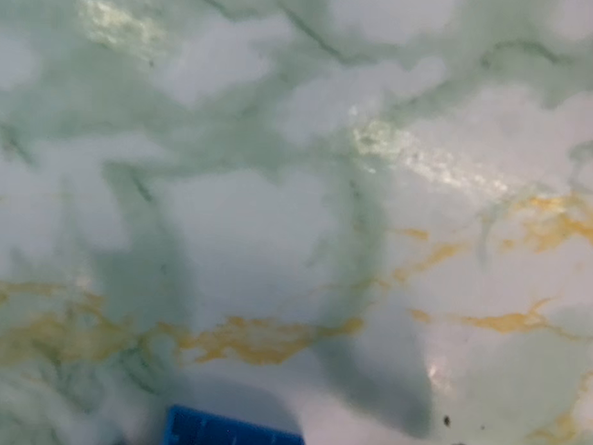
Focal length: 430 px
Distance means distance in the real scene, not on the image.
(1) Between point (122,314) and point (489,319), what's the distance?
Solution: From point (122,314) to point (489,319) it is 7.8 cm.
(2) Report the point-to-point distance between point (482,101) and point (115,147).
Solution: The distance of point (482,101) from point (115,147) is about 6.6 cm.
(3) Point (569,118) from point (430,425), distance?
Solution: As the crow flies, point (569,118) to point (430,425) is 6.9 cm.
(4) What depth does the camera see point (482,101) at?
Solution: By my estimate, point (482,101) is 8.1 cm from the camera.
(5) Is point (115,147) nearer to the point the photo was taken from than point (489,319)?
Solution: Yes
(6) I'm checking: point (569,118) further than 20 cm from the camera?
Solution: No
